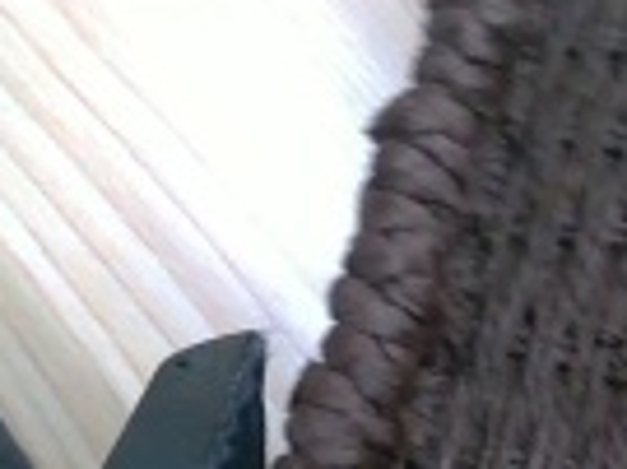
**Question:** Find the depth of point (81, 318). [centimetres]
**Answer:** About 21.5 cm from the camera.

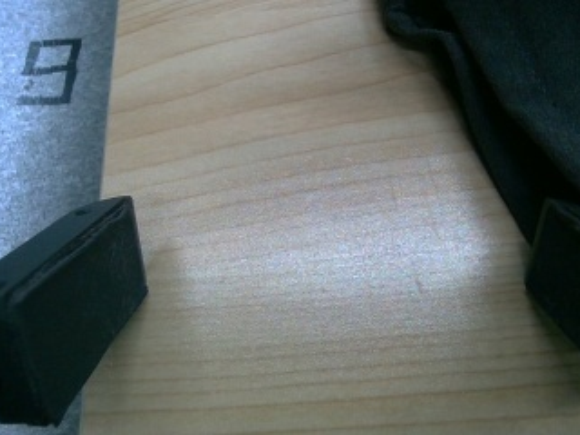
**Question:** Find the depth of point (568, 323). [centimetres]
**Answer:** About 7.1 cm from the camera.

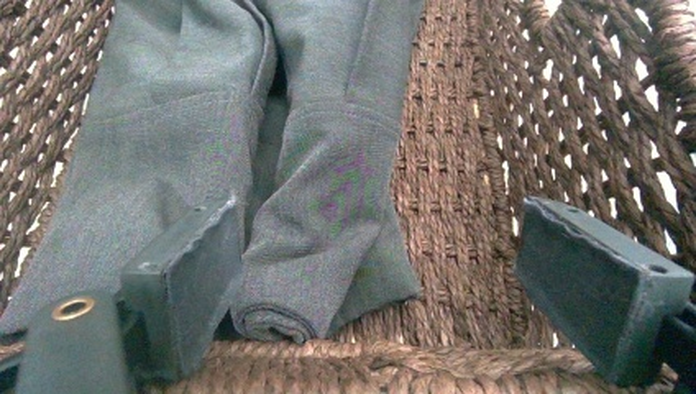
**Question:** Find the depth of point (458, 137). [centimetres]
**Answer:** About 22.8 cm from the camera.

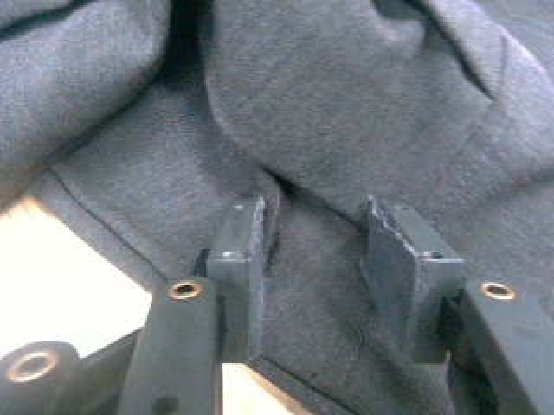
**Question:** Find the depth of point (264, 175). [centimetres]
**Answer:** About 11.0 cm from the camera.

